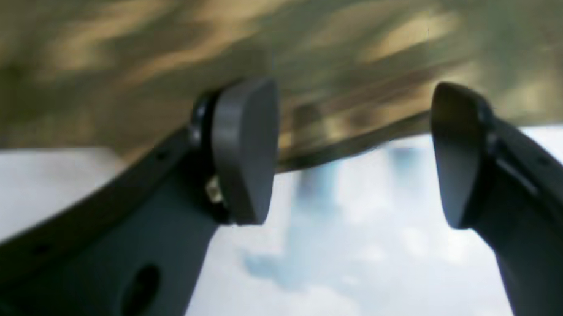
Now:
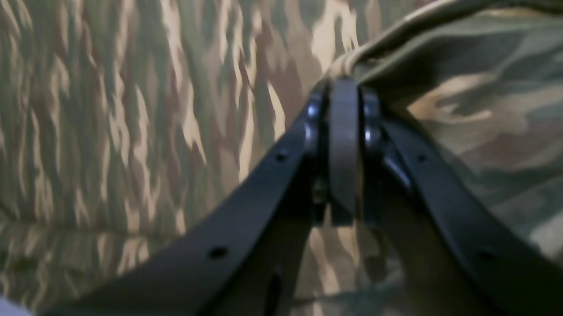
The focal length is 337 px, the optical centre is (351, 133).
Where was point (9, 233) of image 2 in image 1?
out of view
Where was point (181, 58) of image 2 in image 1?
out of view
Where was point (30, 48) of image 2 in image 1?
out of view
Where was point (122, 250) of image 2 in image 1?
out of view
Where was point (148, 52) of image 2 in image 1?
out of view
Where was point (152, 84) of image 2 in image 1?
out of view
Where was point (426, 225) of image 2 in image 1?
on the gripper
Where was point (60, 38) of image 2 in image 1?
out of view
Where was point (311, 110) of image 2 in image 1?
on the gripper
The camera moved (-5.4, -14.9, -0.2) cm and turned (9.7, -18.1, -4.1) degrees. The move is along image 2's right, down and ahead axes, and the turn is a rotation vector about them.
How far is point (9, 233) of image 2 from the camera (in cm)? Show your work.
Match in image 1: out of view, so can't triangulate
Estimated depth ≈ 34.3 cm
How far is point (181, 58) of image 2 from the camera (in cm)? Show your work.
Match in image 1: out of view, so can't triangulate
Estimated depth ≈ 26.9 cm
